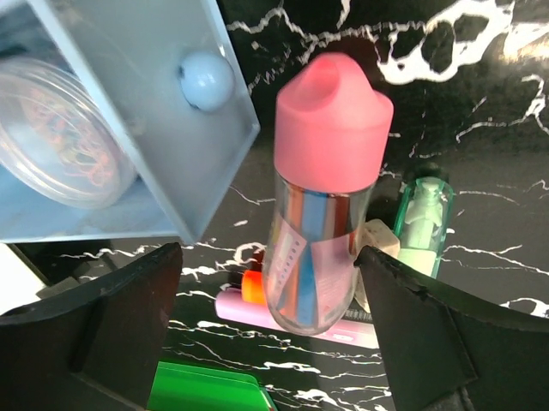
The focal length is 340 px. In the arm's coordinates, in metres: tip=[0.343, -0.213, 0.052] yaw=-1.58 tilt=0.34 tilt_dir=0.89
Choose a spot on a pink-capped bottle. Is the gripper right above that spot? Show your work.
Pink-capped bottle: at (332, 119)
Spot straight below the gripper: (273, 246)
Error right in the picture ≈ 0.020 m
Error up in the picture ≈ 0.064 m
Picture right, in the arm's axes = (cos(yaw), sin(yaw)) = (cos(-1.58), sin(-1.58)) = (-0.009, -1.000)
Picture up, in the arm's axes = (-sin(yaw), cos(yaw)) = (1.000, -0.009)
Move = error right × picture right + error up × picture up = 0.020 × (-0.009, -1.000) + 0.064 × (1.000, -0.009) = (0.064, -0.021) m
Target = tip + move = (0.343, -0.213) + (0.064, -0.021) = (0.407, -0.234) m
Distance to move = √(0.064² + (-0.021)²) = 0.067 m
Lined up (within 0.02 m)? 0.067 ≥ 0.02, so no
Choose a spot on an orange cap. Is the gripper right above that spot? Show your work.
Orange cap: at (252, 282)
Spot straight below the gripper: (273, 246)
Error right in the picture ≈ -0.020 m
Error up in the picture ≈ -0.063 m
Picture right, in the arm's axes = (cos(yaw), sin(yaw)) = (cos(-1.58), sin(-1.58)) = (-0.009, -1.000)
Picture up, in the arm's axes = (-sin(yaw), cos(yaw)) = (1.000, -0.009)
Move = error right × picture right + error up × picture up = -0.020 × (-0.009, -1.000) + (-0.063) × (1.000, -0.009) = (-0.063, 0.021) m
Target = tip + move = (0.343, -0.213) + (-0.063, 0.021) = (0.280, -0.192) m
Distance to move = √((-0.063)² + 0.021²) = 0.066 m
Lined up (within 0.02 m)? 0.066 ≥ 0.02, so no
